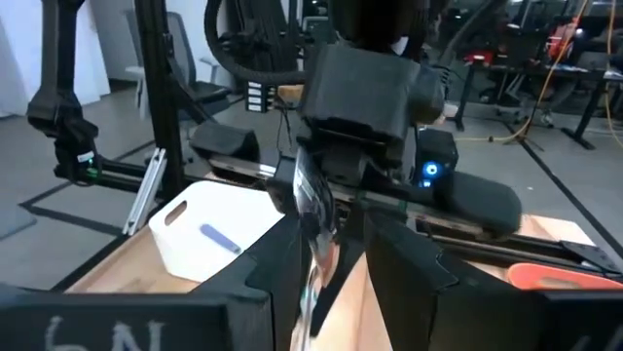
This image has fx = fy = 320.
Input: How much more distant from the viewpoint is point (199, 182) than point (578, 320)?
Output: Approximately 0.49 meters.
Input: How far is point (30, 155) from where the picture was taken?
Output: Looks like 2.63 meters.
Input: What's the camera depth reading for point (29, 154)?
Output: The camera is 2.64 meters from point (29, 154).
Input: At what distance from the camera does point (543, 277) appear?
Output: The camera is 0.38 meters from point (543, 277).
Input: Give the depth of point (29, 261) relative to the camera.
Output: Looks like 1.60 meters.
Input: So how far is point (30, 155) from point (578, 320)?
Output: About 3.51 meters apart.
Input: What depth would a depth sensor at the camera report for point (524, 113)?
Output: 3.66 meters, roughly.
